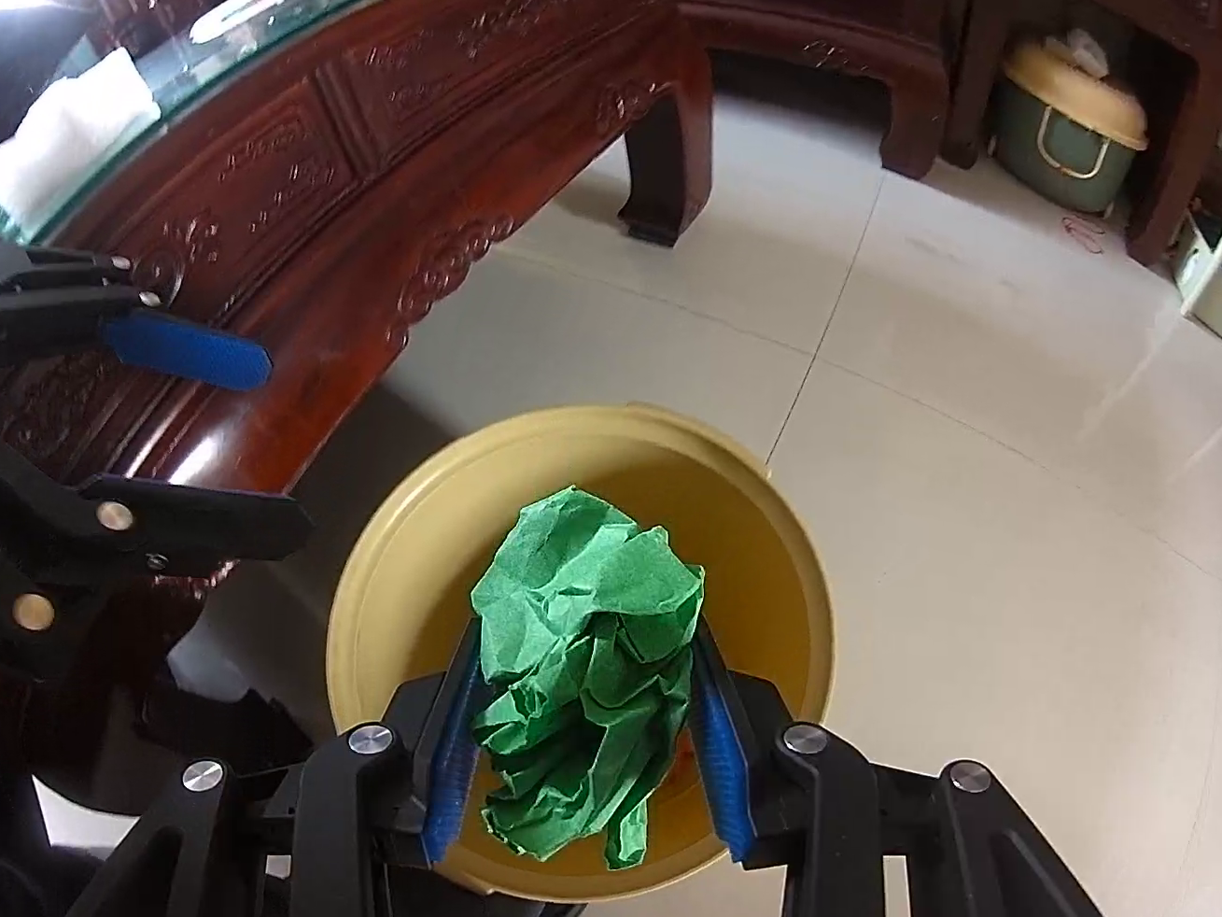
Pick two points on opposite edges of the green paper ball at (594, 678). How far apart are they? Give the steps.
Actual size ≈ 3.9 cm
Edges: (478, 664), (689, 690)
Size in pixels = √((689 - 478)² + (690 - 664)²) = 213 px
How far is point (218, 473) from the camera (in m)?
0.319
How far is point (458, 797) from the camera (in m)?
0.078
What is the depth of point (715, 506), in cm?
36.5
